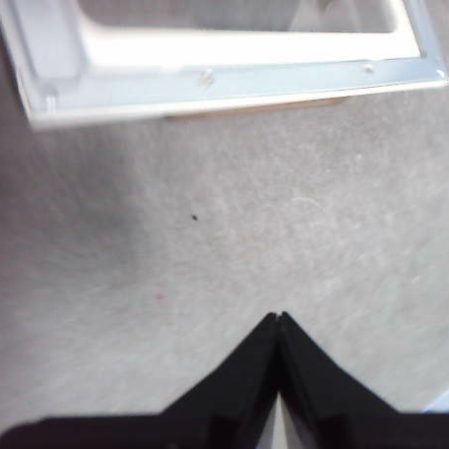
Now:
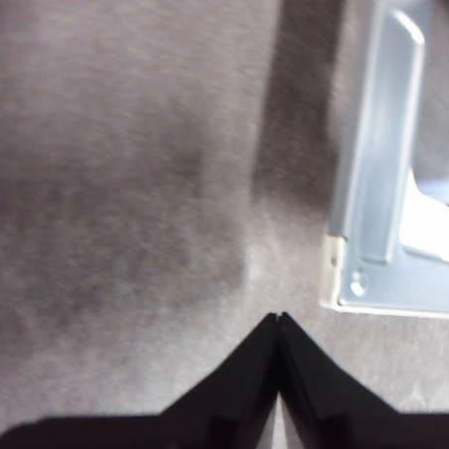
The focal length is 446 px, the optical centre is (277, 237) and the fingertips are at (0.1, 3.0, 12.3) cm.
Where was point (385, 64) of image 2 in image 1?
out of view
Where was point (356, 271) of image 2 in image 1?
[45, 87]
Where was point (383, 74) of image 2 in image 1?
out of view
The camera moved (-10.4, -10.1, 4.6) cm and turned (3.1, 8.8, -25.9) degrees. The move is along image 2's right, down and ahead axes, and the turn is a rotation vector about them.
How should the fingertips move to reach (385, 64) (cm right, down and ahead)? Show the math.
Match in image 1: out of view, so can't triangulate
Estimated depth ≈ 12.6 cm
Right of the camera = (x − centre x) × depth ÷ focal length = (385 − 277) × 12.6 ÷ 446 = 3.1 cm
Down from the camera = (y − centre y) × depth ÷ focal length = (64 − 237) × 12.6 ÷ 446 = -4.9 cm
From the fingertips = (right, down, depth) − fingertips = (3.1, -4.9, 12.6) − (0.1, 3.0, 12.3) = (3.0, -7.9, 0.3) cm
Between the fingers? no
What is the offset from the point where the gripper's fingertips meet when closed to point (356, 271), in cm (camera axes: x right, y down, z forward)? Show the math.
Match in image 1: (45, 87)
Lens distortion: small
With the camera's turn undone = (45, 87) rotated by (-3.1, -8.8, 25.9) degrees = (52, -5)
Disparity in x = 52 − 356 = -304 px
Pixels from centre = 52 − 277 = -225 px
Depth = (focal length × move right − pixels from centre × move ahead) ÷ disparity = (446 × (-10.4) − (-225) × 4.6) ÷ (-304) = (-4638.4 − (-1035)) ÷ (-304) = -3603.4 ÷ (-304) = 11.9 cm
Right of the camera = (x − centre x) × depth ÷ focal length = (356 − 277) × 11.9 ÷ 446 = 2.1 cm
Down from the camera = (y − centre y) × depth ÷ focal length = (271 − 237) × 11.9 ÷ 446 = 0.9 cm
From the fingertips = (right, down, depth) − fingertips = (2.1, 0.9, 11.9) − (0.1, 3.0, 12.3) = (2.0, -2.1, -0.4) cm
Between the fingers? no
